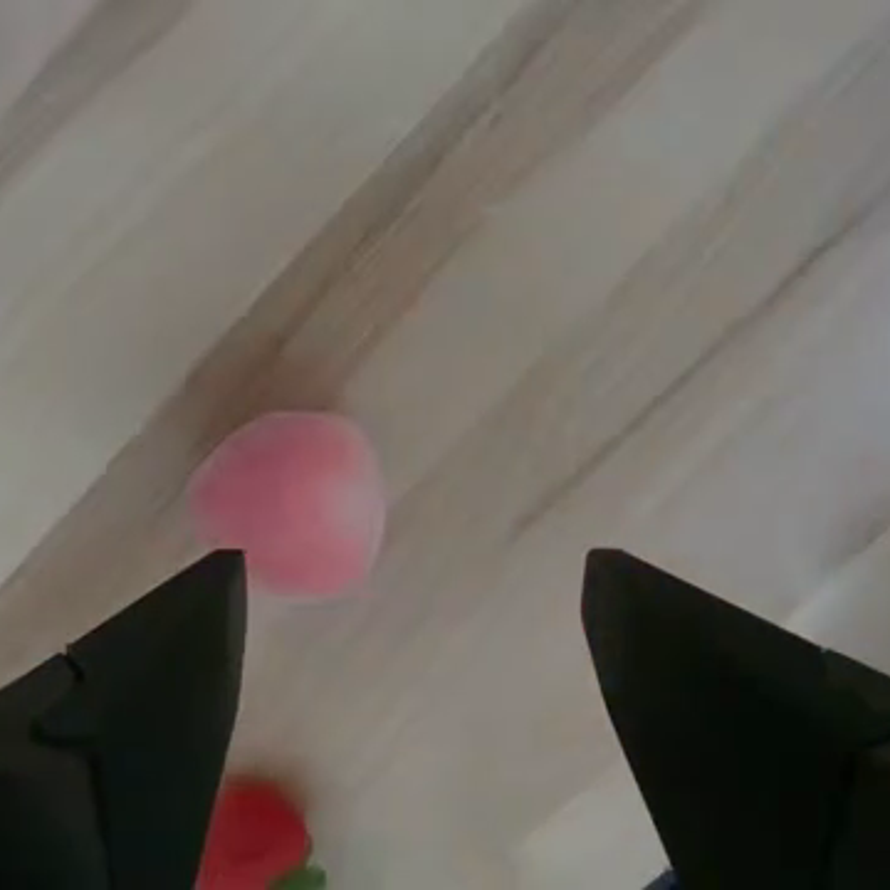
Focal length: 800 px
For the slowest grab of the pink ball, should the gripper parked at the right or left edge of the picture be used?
Right

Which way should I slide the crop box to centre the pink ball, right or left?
Left

